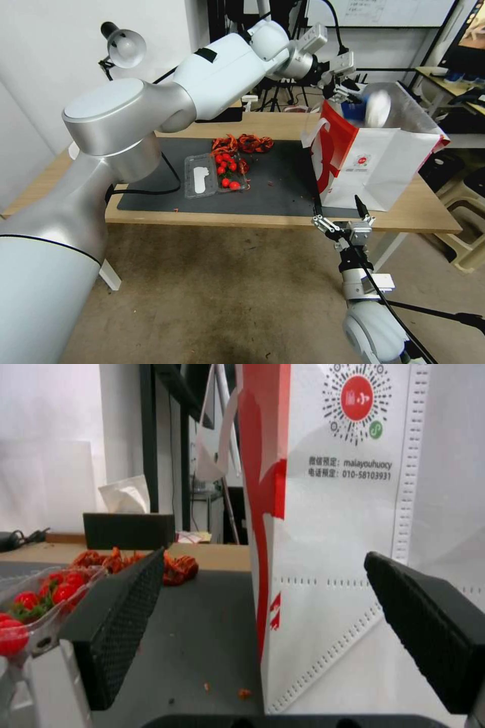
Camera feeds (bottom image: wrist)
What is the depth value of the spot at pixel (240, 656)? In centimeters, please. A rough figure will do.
29 cm.
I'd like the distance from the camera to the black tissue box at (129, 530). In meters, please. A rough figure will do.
0.69 m.
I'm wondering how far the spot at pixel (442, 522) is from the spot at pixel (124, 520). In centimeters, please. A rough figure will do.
70 cm.
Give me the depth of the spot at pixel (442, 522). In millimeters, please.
169 mm.
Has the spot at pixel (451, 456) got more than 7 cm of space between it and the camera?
Yes.
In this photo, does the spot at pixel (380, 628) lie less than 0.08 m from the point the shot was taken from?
No.
